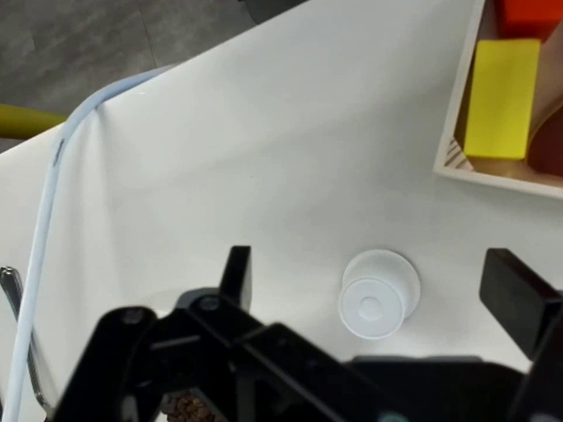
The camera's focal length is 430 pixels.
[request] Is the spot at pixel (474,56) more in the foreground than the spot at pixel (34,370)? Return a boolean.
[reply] True
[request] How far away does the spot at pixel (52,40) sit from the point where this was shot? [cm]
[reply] 149.5 centimeters
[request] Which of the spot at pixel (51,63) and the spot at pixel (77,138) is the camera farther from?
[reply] The spot at pixel (51,63)
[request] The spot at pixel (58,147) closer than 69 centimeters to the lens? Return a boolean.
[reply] True
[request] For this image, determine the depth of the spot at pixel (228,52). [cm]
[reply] 31.5 centimeters
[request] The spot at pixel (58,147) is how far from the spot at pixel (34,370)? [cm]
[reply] 21.7 centimeters
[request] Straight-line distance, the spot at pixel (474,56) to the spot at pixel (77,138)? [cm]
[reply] 31.6 centimeters
